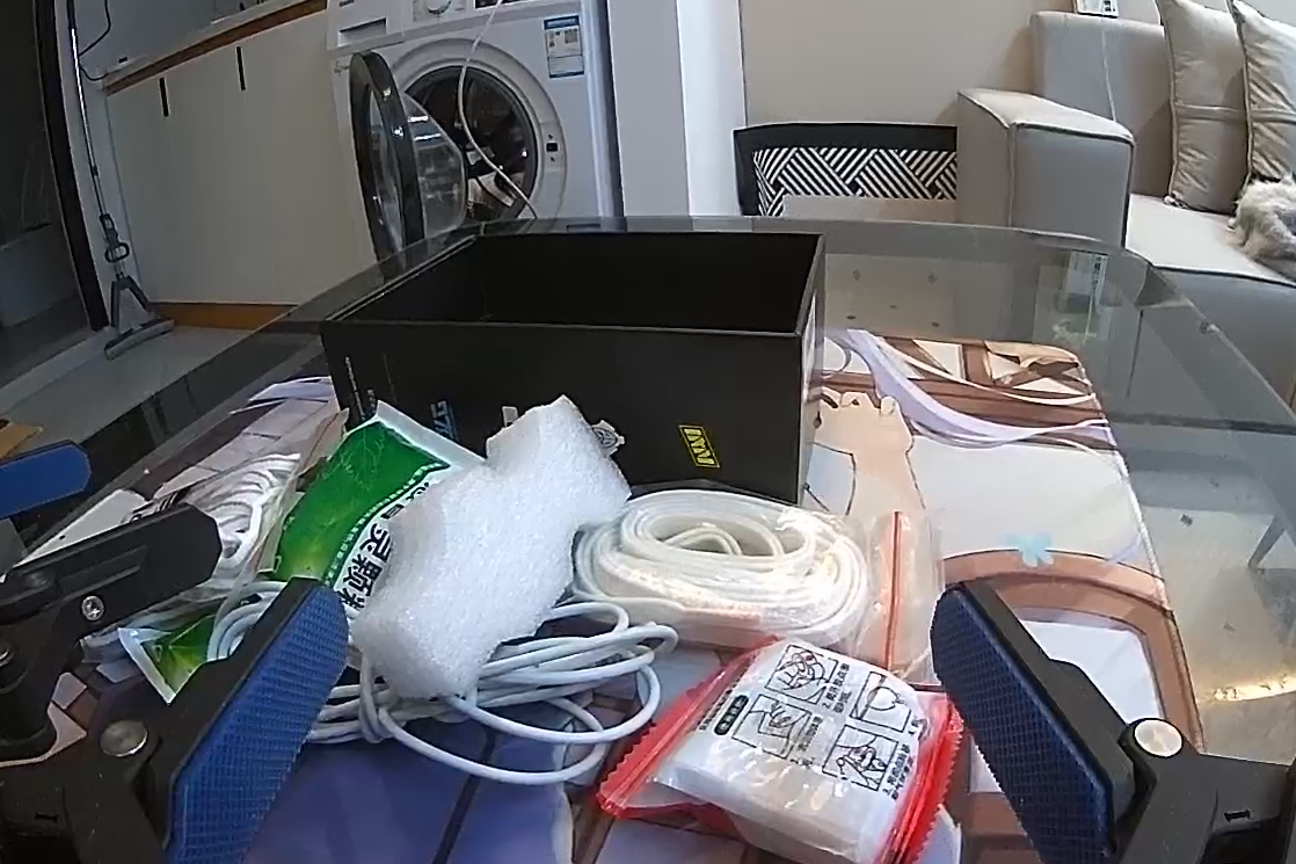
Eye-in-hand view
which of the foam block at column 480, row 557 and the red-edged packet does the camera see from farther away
foam block
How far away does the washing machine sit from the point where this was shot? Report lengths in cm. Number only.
121.8
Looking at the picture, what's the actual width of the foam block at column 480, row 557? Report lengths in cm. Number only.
4.2
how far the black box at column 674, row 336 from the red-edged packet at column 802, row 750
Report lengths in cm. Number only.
12.1
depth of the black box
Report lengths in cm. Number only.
20.9
